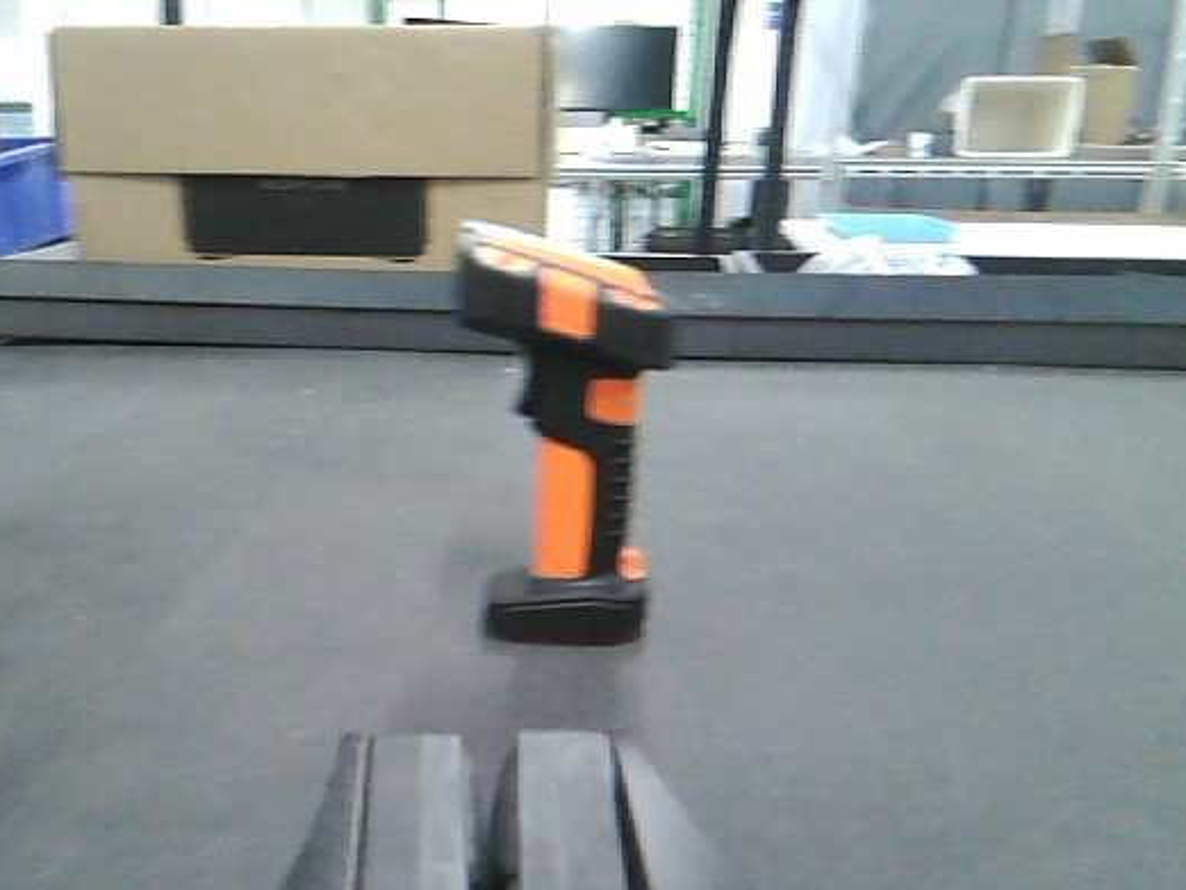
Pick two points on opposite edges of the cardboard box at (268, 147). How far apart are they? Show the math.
True span ≈ 49.1 cm
Edge pixels: (60, 147), (549, 147)
Apparent span = 549 - 60 = 489 px
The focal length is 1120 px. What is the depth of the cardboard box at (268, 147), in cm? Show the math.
Depth = focal length × true span / apparent span = 1120 × 49.1 / 489 = 112.5 cm
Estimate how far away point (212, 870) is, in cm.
36.9
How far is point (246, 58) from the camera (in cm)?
109.5
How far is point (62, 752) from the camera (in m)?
0.44
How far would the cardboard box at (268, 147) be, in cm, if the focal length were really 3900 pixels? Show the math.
Depth = focal length × true span / apparent span = 3900 × 49.1 / 489 = 391.6 cm
